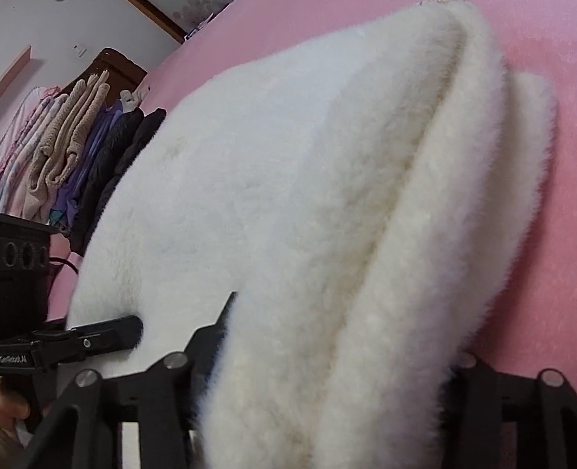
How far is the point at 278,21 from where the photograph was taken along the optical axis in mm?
440

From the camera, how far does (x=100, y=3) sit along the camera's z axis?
159.2cm

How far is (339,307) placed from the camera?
77mm

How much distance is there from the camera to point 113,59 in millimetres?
1614

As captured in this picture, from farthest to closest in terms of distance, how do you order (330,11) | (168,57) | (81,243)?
(168,57)
(81,243)
(330,11)

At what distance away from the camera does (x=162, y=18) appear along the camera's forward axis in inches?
77.92

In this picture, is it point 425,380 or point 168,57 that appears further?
point 168,57

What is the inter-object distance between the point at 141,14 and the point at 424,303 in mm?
2787

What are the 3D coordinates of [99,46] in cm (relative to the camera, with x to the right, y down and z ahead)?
(-137.1, -127.2, 164.6)

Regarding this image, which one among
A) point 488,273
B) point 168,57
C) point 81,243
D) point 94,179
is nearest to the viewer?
point 488,273

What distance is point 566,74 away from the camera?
0.298 feet

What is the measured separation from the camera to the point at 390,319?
7.0cm

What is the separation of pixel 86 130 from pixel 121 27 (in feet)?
6.581

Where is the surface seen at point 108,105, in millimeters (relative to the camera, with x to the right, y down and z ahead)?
(-413, -280, 589)

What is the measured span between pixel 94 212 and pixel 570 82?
653 mm

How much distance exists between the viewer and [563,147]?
87mm

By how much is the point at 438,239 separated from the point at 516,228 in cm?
4.0

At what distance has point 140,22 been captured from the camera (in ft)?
6.150

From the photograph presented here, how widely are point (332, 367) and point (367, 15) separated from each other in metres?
0.300

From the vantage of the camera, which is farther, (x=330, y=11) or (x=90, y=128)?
(x=90, y=128)

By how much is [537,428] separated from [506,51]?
0.572 ft

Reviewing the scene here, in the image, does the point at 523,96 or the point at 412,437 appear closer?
the point at 412,437

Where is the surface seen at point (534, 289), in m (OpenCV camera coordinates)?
(0.081, 0.020, 0.081)
